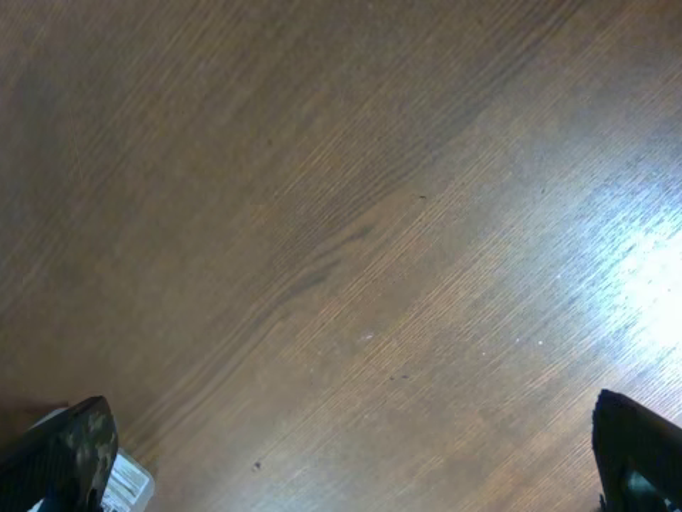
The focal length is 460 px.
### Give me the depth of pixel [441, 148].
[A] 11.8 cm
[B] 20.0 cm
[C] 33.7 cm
[C] 33.7 cm

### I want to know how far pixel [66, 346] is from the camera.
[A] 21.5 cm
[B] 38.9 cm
[B] 38.9 cm

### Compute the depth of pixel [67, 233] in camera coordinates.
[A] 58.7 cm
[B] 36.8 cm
[B] 36.8 cm

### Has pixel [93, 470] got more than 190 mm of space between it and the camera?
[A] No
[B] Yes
[A] No

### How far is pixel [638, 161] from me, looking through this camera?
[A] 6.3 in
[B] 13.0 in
[B] 13.0 in

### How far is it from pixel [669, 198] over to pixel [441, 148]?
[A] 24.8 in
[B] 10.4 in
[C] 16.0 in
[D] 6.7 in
[D] 6.7 in

